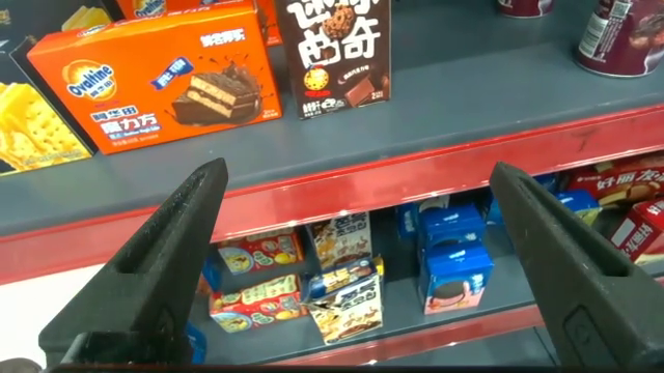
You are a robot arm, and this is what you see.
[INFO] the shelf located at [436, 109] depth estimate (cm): 31.3
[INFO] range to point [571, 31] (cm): 38.6
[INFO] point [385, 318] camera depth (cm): 58.8
